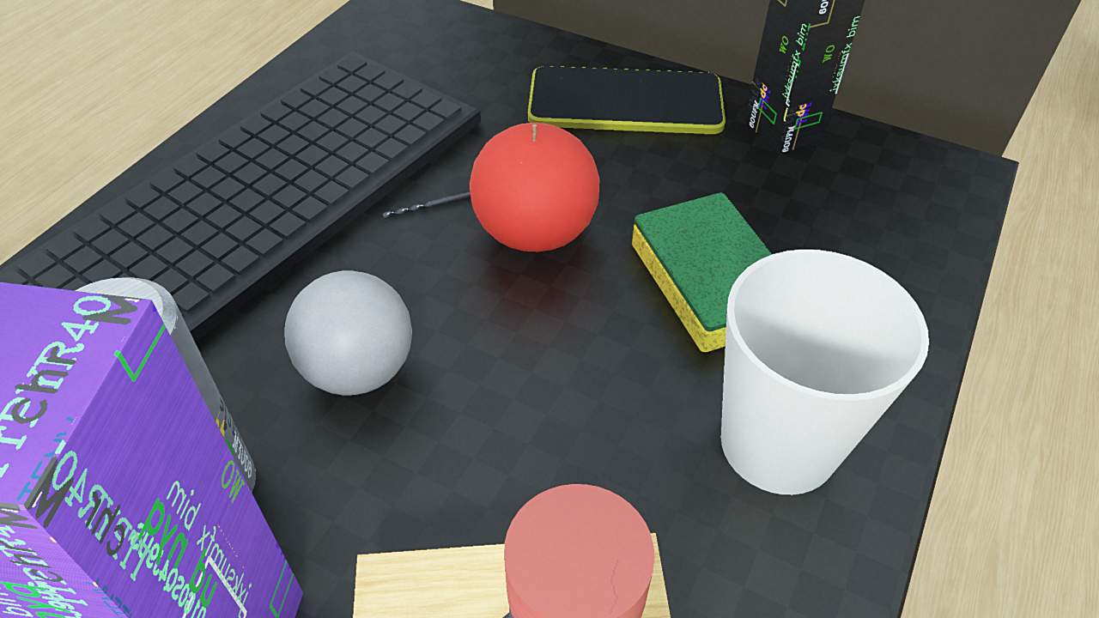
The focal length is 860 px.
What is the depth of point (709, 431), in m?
0.463
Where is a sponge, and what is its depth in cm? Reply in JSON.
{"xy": [698, 260], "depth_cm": 51.1}
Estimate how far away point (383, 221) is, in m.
0.569
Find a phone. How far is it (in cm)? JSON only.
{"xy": [627, 99], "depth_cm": 64.5}
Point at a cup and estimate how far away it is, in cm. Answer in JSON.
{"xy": [816, 348], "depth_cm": 44.3}
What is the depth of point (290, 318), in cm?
44.3
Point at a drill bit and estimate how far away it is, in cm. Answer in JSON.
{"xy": [429, 204], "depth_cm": 57.6}
